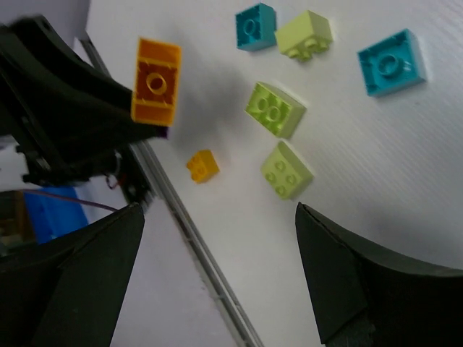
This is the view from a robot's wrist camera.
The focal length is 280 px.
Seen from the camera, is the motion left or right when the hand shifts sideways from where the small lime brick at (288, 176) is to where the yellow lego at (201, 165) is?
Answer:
left
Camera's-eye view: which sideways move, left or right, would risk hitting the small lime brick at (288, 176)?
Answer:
right
